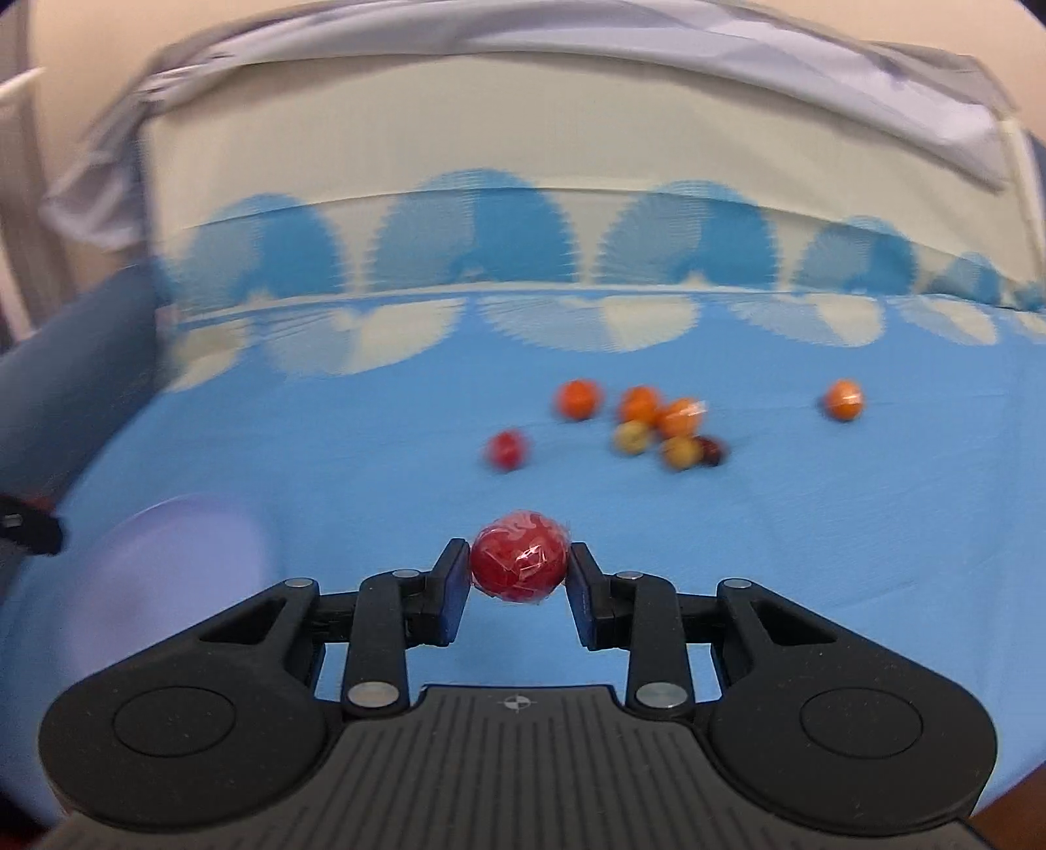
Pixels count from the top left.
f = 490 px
> What does the red fruit at (x=517, y=559) measure across?
2.6 centimeters
> What does the orange at (x=579, y=399) measure across?
3.7 centimeters
> In terms of depth, which comes first from the camera: the red fruit at (x=517, y=559) or the orange at (x=579, y=399)?
The red fruit
> How far does the orange at (x=579, y=399) sit from the red fruit at (x=517, y=559)?
28.8 centimeters
